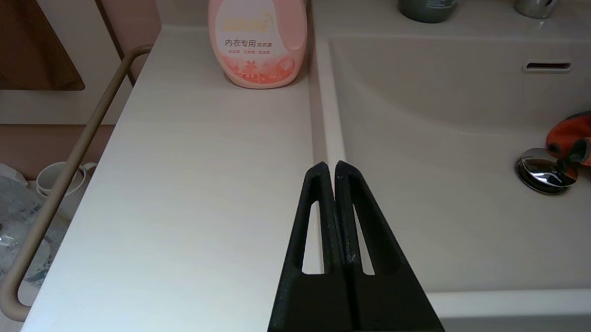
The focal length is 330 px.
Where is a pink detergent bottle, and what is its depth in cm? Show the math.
Pixel: (257, 26)
Edge pixels: (211, 43), (306, 43)
Span in the image = 306 − 211 = 95 px
Actual span ≈ 11.5 cm
Depth = focal length × actual span ÷ span in the image = 330 × 11.5 ÷ 95 = 39.9 cm
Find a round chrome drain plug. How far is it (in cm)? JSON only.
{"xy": [545, 174], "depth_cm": 42.8}
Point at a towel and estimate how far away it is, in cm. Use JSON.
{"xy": [588, 140], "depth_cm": 42.9}
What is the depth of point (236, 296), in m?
0.29
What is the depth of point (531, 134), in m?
0.50
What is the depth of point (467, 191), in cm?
41.9
